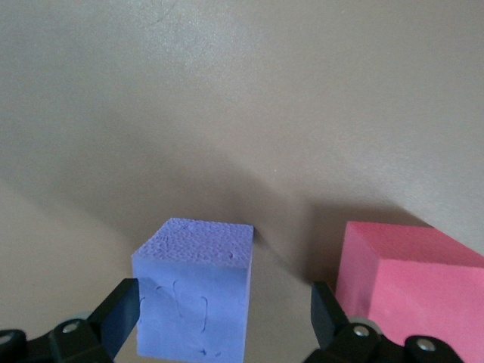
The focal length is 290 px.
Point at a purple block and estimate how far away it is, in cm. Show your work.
Position in the image: (192, 268)
Opposite edges: (140, 287), (248, 294)
Span in pixels = sqrt((248 - 140)**2 + (294 - 287)**2) = 108 px
Actual span ~ 5.6 cm
Distance from the camera = focal length * actual span / span in pixels = 290 * 5.6 / 108 = 15.0 cm
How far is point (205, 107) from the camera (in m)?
0.19
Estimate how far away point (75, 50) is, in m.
0.19
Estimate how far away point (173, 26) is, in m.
0.18
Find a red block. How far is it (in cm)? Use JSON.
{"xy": [407, 277], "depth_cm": 14.1}
